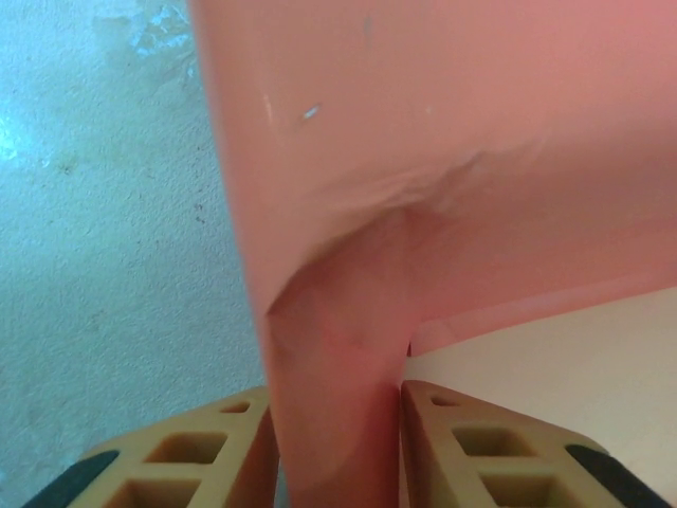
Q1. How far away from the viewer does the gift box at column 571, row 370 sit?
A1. 10.9 cm

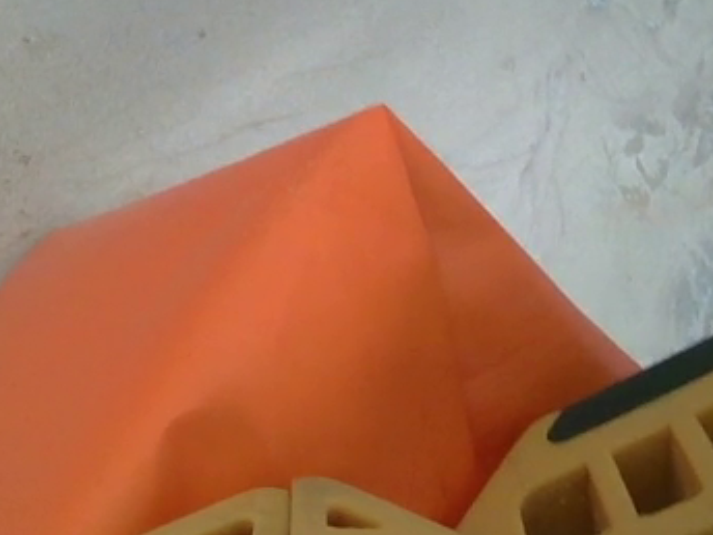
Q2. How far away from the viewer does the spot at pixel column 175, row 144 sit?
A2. 25.7 cm

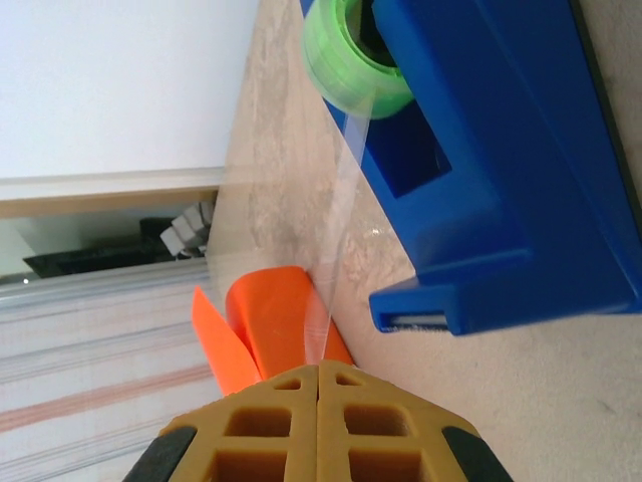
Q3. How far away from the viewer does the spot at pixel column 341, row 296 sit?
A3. 30.5 cm

